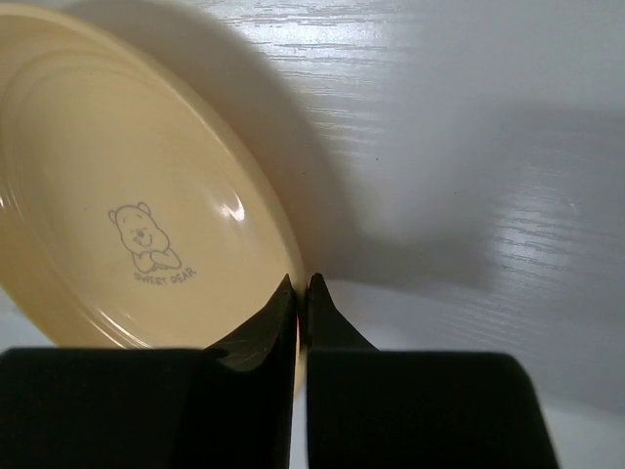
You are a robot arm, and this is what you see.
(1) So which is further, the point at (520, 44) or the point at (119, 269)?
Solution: Farther: the point at (119, 269)
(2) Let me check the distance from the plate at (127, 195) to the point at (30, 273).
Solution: About 9.8 centimetres apart.
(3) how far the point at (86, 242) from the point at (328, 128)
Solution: Roughly 15.2 centimetres in a straight line.
